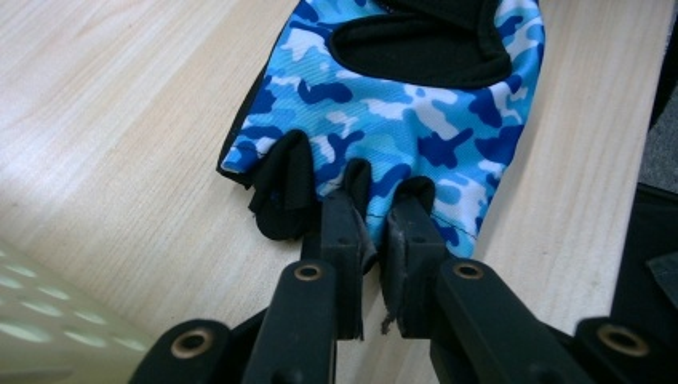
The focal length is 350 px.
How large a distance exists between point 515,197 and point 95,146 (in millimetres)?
170

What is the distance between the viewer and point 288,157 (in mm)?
92

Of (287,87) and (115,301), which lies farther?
(115,301)

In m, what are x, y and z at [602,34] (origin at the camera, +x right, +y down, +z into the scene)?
(0.111, -0.067, 0.146)

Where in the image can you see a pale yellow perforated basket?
[48,320]

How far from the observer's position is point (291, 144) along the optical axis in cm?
9.0

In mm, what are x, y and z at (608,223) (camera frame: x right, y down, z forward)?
(88, 10, 113)

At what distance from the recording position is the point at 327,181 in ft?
0.306

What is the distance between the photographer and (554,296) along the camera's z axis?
0.106 meters

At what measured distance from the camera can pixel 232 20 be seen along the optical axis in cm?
17.3

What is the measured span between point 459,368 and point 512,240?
6.4 cm

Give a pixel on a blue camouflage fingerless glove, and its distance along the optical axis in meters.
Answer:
(384, 111), 0.088 meters

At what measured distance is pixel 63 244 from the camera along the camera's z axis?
129 millimetres

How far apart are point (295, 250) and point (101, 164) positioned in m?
0.095

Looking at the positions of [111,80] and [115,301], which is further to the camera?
[111,80]

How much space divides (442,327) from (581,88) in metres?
0.121

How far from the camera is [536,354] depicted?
48mm

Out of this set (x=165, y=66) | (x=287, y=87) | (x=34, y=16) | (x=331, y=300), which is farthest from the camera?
(x=34, y=16)

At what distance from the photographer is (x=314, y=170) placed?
0.305 ft
